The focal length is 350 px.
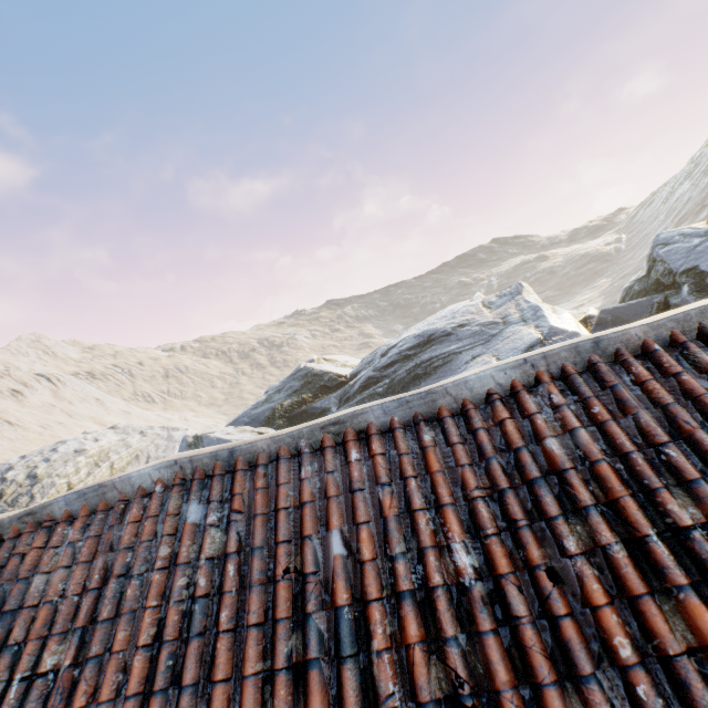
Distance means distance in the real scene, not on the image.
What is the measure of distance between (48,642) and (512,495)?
3297 mm

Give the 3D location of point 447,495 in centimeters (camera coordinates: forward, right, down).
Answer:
(226, 60, 90)

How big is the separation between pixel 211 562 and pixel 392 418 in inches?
63.1

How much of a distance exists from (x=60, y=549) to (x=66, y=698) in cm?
112

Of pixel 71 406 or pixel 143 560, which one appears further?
pixel 71 406

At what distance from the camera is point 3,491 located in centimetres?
2198

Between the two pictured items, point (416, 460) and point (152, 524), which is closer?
point (416, 460)

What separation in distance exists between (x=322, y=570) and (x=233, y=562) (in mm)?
626

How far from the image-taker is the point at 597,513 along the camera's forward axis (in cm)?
194

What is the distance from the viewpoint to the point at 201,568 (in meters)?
2.39

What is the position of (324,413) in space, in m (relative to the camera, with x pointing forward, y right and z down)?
(21.66, -1.79, 3.62)

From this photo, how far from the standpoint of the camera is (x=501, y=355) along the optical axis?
14828mm

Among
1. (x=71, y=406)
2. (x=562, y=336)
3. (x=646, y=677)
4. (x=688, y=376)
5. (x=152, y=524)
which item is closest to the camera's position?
(x=646, y=677)

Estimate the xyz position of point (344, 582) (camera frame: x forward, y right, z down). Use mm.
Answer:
(2104, -56, 1357)

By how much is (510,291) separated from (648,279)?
5.99 meters

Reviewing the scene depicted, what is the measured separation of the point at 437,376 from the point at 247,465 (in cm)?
1504

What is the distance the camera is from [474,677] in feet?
5.62

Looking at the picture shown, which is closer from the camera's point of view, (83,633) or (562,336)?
(83,633)

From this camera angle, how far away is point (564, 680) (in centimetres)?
162

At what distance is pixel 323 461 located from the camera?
8.78ft

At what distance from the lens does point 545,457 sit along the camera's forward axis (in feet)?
7.38

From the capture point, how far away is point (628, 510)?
6.23 feet

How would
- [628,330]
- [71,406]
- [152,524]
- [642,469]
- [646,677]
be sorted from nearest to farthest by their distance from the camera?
[646,677] → [642,469] → [628,330] → [152,524] → [71,406]
